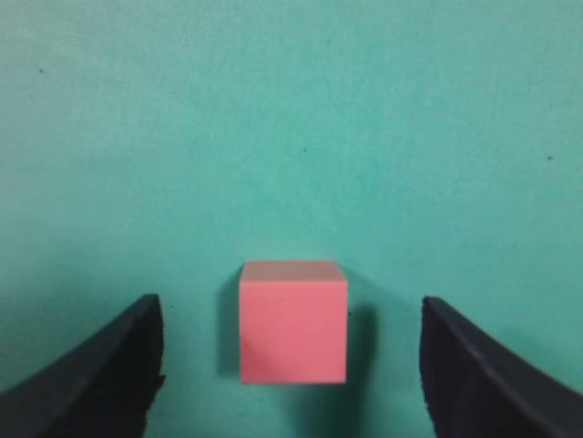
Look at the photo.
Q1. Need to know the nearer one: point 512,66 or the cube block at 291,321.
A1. Looks like the cube block at 291,321.

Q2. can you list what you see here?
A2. i see a reddish block, a teal surface with small dark specks, and two dark gripper fingers.

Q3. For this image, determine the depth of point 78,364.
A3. The camera is 8.2cm from point 78,364.

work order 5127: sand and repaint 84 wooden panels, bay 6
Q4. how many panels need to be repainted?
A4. 84 wooden panels need to be repainted.

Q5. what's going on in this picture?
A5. a reddish-pink block sits on a teal surface, with the two dark tips of a gripper on either side of it.

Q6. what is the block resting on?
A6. the block is resting on a teal green surface.

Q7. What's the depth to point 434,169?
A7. Roughly 17.3cm.

